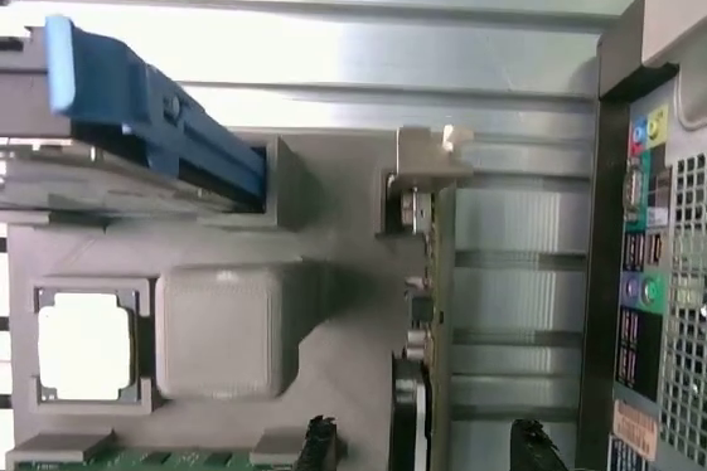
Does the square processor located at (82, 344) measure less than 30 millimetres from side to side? No.
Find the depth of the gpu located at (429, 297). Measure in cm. 17.7 centimetres.
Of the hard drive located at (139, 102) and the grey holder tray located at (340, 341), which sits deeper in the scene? The grey holder tray.
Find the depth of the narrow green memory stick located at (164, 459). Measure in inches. 9.3 inches.
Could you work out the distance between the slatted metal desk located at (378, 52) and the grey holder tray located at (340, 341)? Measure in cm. 14.5 centimetres.
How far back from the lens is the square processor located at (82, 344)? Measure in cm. 22.7 centimetres.
